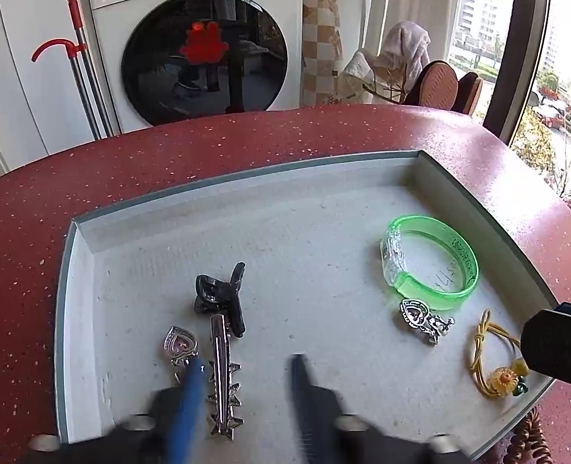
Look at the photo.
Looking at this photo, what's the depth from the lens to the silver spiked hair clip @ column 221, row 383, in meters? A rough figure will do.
0.13
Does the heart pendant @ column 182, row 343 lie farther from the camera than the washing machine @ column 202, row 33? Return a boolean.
False
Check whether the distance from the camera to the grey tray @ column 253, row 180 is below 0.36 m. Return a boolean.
True
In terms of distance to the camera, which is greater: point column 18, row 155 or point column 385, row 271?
point column 18, row 155
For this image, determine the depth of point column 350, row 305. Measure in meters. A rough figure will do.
0.18
